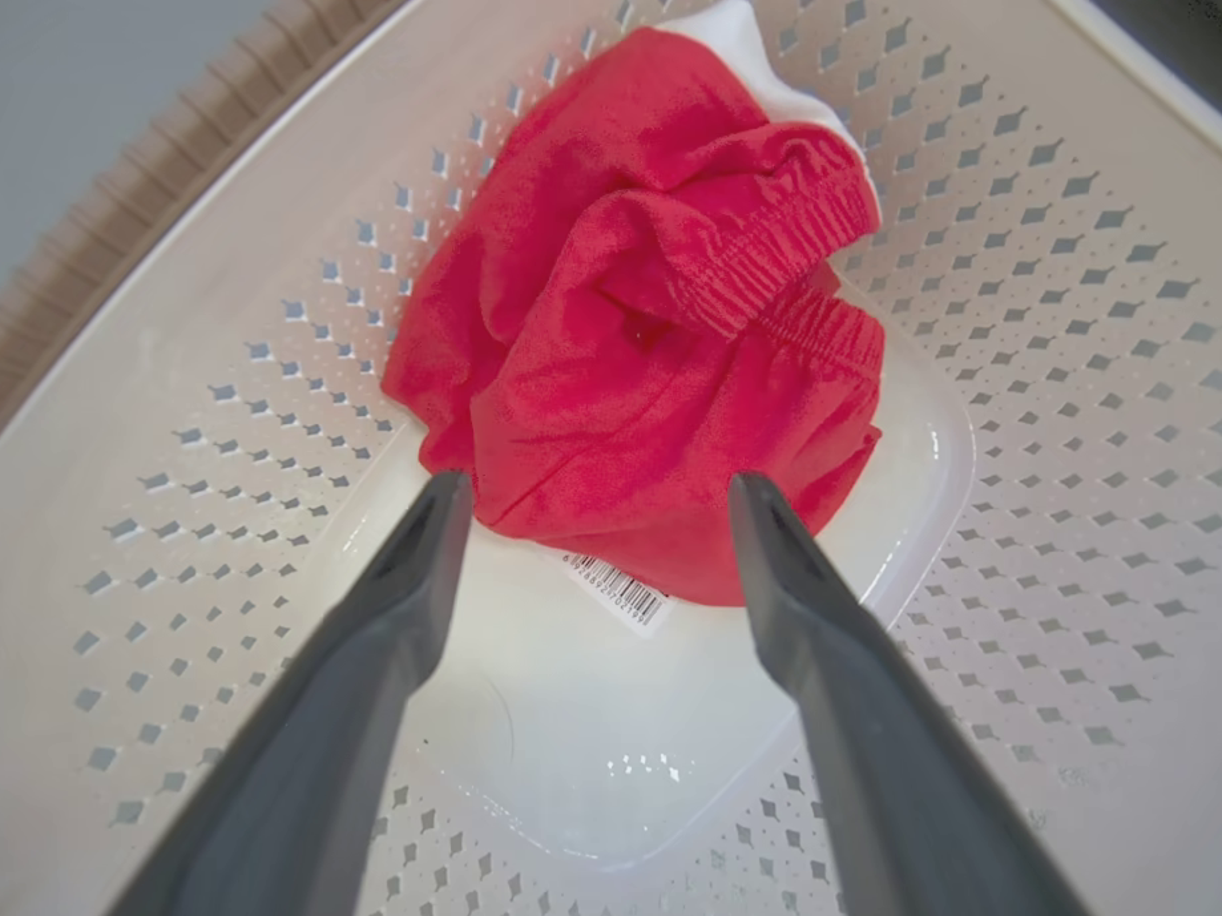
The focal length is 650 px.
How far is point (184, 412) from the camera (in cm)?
13.4
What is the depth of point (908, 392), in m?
0.240
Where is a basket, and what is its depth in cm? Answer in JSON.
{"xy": [1125, 532], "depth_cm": 17.4}
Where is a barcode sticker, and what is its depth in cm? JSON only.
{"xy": [646, 612], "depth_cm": 25.2}
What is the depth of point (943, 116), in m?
0.167
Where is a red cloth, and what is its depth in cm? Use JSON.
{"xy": [634, 355], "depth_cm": 17.1}
